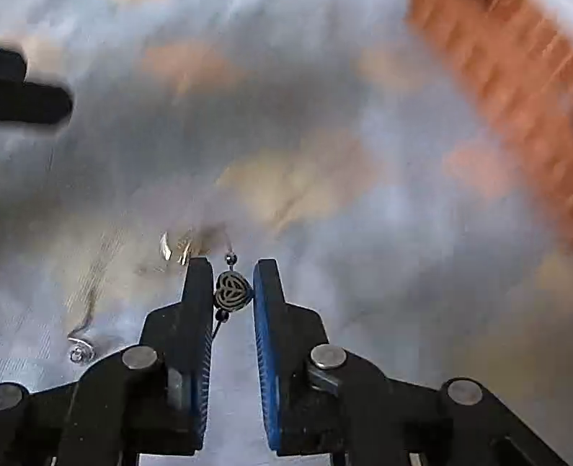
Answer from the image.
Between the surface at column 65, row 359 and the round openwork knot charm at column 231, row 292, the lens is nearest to the round openwork knot charm at column 231, row 292.
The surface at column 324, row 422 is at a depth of 7.5 cm.
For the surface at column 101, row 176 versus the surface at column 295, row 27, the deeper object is the surface at column 295, row 27.
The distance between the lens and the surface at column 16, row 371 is 13.7 cm.
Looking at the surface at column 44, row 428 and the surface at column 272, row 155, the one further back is the surface at column 272, row 155.
